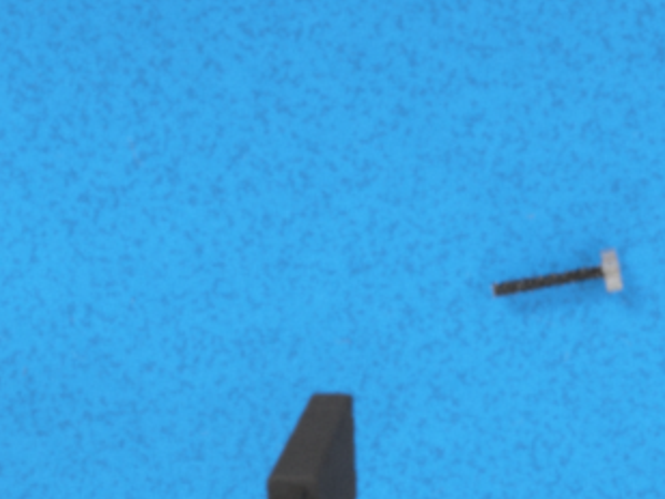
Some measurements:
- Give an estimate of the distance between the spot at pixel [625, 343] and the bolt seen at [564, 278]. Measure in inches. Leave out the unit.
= 1.4
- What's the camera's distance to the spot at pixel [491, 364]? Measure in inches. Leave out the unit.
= 12.5
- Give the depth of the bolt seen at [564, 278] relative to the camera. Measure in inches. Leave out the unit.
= 11.6
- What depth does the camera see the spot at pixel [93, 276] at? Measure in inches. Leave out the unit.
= 13.4
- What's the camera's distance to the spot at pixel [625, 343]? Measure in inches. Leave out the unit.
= 12.0
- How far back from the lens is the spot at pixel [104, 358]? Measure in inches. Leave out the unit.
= 13.7
